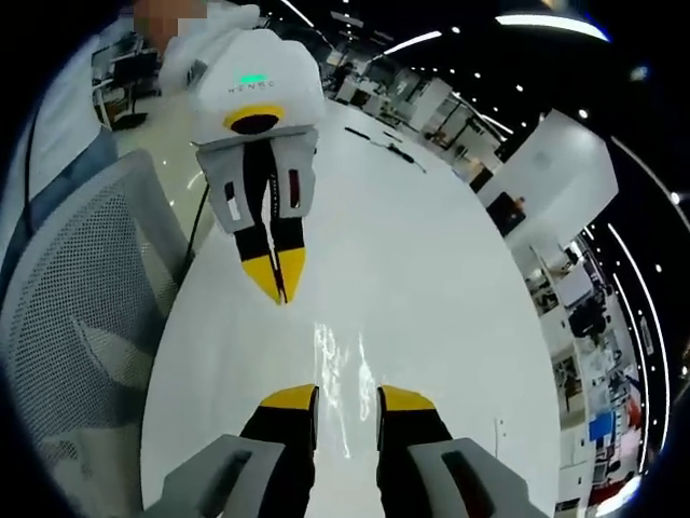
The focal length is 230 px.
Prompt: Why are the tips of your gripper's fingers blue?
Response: The tips of my gripper's fingers are yellow, not blue.

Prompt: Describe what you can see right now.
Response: I see my open gripper with yellow tips over a glossy white table, another similar gripper with a green light across from it, a grey mesh chair on the left, and a brightly lit office-like space in the background.

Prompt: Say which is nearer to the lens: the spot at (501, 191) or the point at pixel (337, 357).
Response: the point at pixel (337, 357)

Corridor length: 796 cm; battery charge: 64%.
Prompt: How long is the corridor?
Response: The corridor is 796 cm long.

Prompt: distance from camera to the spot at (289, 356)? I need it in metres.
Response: 0.249 meters

